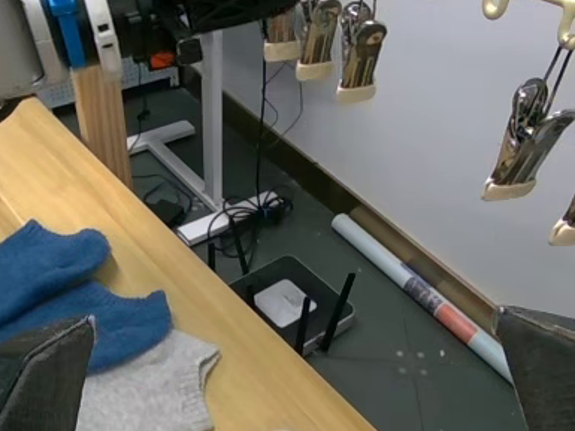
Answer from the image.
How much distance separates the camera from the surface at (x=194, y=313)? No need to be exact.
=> 0.43 m.
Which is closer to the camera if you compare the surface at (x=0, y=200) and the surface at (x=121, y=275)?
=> The surface at (x=121, y=275).
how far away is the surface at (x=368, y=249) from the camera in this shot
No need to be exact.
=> 1.41 m.
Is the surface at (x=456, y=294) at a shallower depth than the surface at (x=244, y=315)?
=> No.
